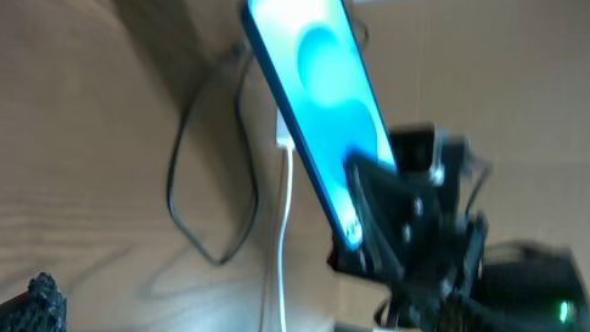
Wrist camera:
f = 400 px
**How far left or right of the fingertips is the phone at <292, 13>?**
About 0.02 m to the right.

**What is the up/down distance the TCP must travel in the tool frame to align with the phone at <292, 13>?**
You need 0.06 m up.

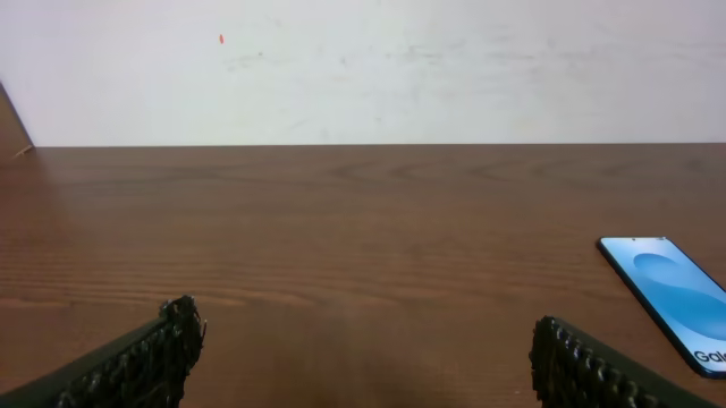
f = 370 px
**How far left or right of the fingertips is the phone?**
About 0.27 m to the right.

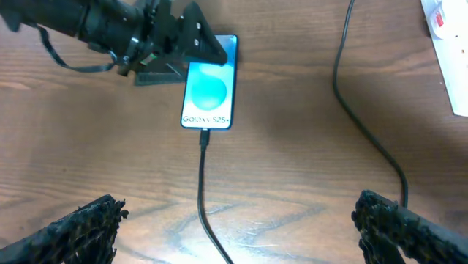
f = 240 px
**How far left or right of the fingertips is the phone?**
About 0.03 m to the left.

